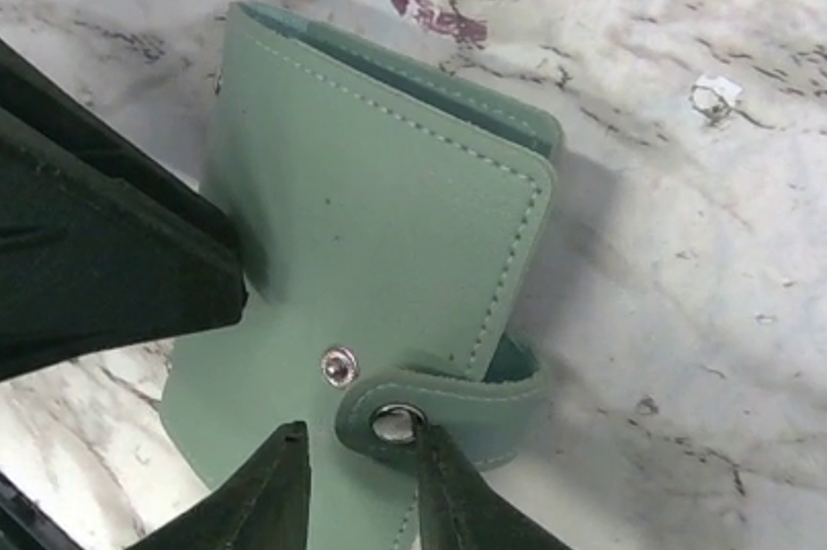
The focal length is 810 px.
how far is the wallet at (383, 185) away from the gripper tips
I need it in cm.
4.7 cm from the fingertips.

